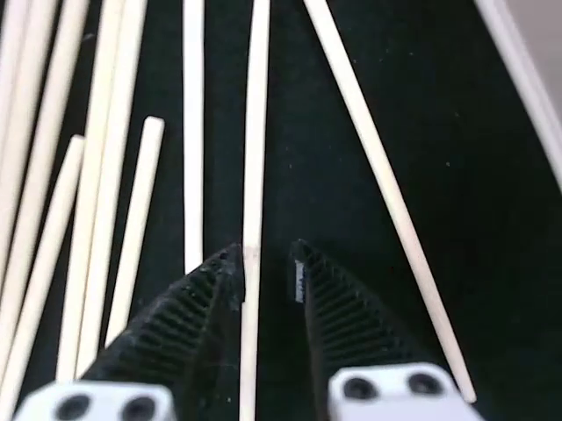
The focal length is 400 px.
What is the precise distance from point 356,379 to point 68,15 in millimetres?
124

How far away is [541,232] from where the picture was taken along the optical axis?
147 mm

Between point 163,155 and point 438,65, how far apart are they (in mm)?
94

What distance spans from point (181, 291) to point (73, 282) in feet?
0.165

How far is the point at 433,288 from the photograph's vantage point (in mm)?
147

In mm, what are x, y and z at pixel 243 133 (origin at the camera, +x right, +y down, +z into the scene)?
(-11, -23, 130)

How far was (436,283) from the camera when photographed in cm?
14.8

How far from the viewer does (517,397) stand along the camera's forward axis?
0.162 meters

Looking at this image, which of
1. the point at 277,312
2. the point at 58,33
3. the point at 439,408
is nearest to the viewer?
the point at 439,408

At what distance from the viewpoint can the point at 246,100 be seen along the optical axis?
12.8 cm

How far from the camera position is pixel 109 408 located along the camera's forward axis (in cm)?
7.0

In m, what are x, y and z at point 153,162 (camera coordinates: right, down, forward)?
(-0.039, -0.014, 0.128)

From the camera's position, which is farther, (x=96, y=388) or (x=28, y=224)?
(x=28, y=224)

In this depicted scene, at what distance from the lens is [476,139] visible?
0.137m

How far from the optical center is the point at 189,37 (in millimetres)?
122

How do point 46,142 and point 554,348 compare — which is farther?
point 554,348

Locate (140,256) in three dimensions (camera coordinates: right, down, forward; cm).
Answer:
(-4.6, 1.7, 13.6)

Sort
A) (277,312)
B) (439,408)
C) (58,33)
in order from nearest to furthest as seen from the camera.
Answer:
(439,408)
(58,33)
(277,312)

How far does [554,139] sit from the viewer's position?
0.451 feet

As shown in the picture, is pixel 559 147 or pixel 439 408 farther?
pixel 559 147

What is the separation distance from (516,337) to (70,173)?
173mm

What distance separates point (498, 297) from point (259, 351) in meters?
0.092

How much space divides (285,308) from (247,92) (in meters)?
0.077
